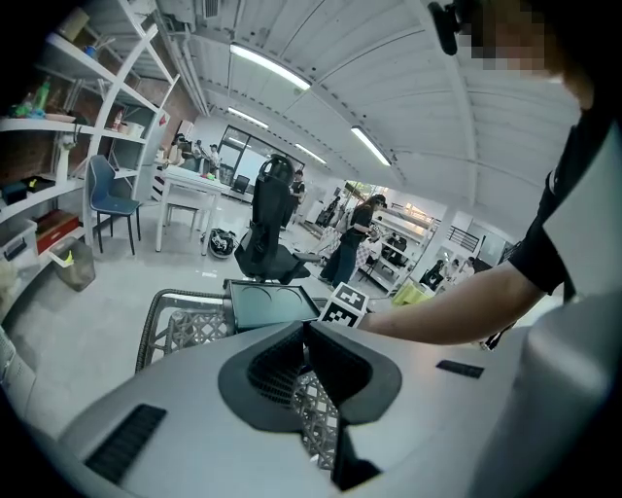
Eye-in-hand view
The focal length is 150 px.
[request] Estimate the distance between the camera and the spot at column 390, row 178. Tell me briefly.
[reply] Close to 3.88 metres.
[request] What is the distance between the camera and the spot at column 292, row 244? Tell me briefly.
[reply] Somewhere near 3.37 metres.
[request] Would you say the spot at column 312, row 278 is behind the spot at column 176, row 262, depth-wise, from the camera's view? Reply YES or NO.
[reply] YES
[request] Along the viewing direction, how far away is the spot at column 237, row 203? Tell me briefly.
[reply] Approximately 4.53 metres.
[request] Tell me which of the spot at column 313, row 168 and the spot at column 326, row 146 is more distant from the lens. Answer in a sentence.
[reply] That would be the spot at column 313, row 168.
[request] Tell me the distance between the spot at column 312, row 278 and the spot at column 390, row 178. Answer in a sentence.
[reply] I'd say 3.95 metres.
